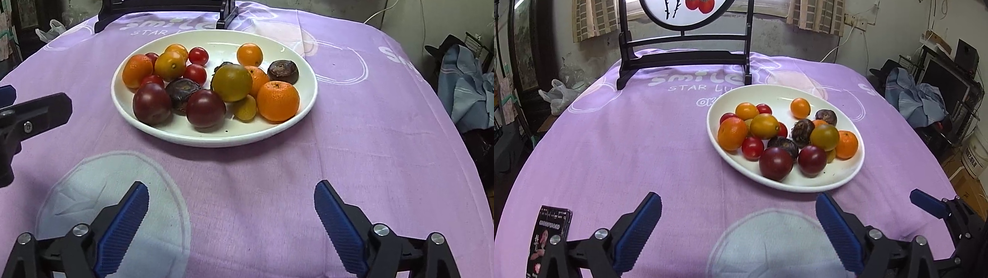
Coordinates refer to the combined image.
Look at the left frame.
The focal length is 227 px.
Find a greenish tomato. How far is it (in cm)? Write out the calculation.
Position in the image: (231, 82)
Opposite edges: (216, 67), (246, 96)
Span in pixels = sqrt((246 - 216)^2 + (96 - 67)^2) = 42 px
Real span ≈ 4.2 cm
Depth = focal length * real span / span in pixels = 227 * 4.2 / 42 = 22.7 cm
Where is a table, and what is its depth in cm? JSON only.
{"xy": [378, 129], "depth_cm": 23.7}
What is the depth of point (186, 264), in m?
0.14
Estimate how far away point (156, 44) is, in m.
0.33
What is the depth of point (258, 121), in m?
0.24
